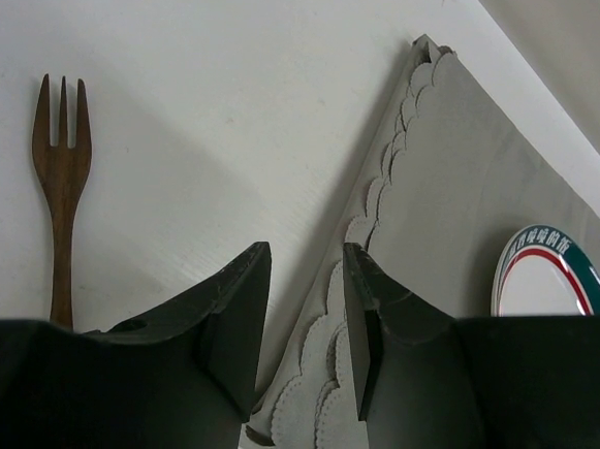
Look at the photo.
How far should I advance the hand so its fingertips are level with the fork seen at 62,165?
Approx. 49 mm.

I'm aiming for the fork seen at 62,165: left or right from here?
Left.

